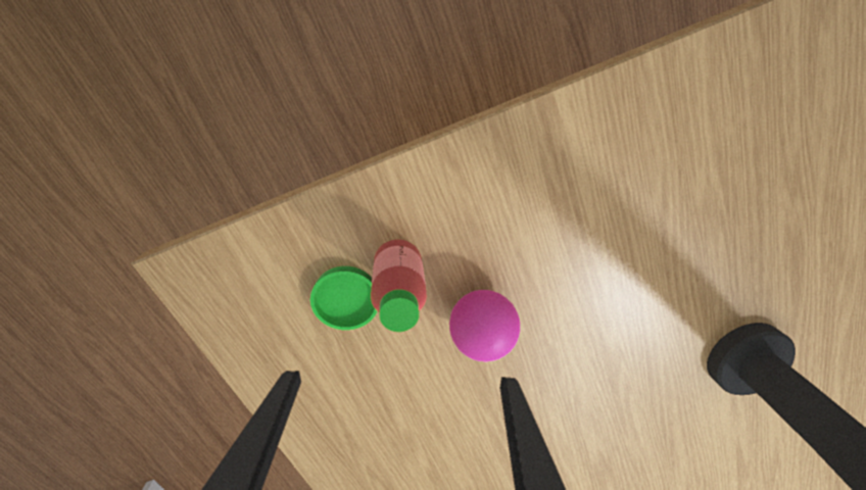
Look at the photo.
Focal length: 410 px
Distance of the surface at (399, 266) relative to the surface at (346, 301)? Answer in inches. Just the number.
4
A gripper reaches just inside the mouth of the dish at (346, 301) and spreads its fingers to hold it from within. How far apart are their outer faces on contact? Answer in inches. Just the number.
2
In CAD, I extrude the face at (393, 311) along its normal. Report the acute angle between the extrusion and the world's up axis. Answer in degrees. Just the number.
0
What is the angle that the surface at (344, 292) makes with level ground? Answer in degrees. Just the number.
0
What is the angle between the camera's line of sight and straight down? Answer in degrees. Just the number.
24
